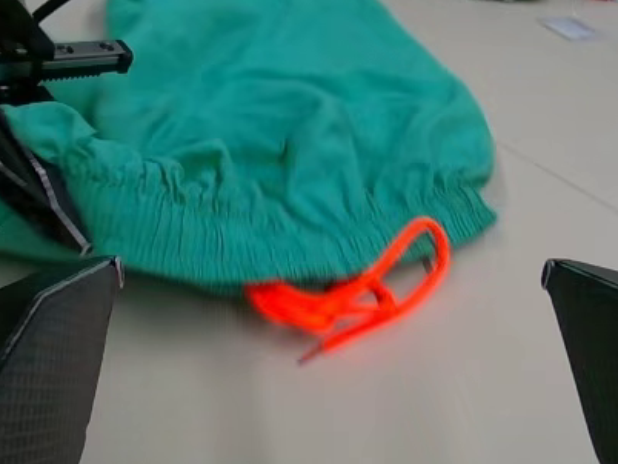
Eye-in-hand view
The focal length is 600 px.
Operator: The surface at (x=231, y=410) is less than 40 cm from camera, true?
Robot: yes
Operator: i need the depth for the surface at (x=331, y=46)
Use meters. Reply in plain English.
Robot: In this image, the depth of the surface at (x=331, y=46) is roughly 0.432 m.
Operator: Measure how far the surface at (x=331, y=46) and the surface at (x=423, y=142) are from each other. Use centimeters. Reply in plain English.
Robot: As the crow flies, the surface at (x=331, y=46) to the surface at (x=423, y=142) is 15.5 cm.
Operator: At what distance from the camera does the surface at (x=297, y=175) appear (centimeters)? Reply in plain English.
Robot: The surface at (x=297, y=175) appears at a camera distance of 27.2 cm.
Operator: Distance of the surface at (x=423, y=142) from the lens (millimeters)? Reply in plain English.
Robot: The estimated depth of the surface at (x=423, y=142) from the camera is 311 mm.
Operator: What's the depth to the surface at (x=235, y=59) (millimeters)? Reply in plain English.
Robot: Measured from the camera, the surface at (x=235, y=59) is 399 mm away.
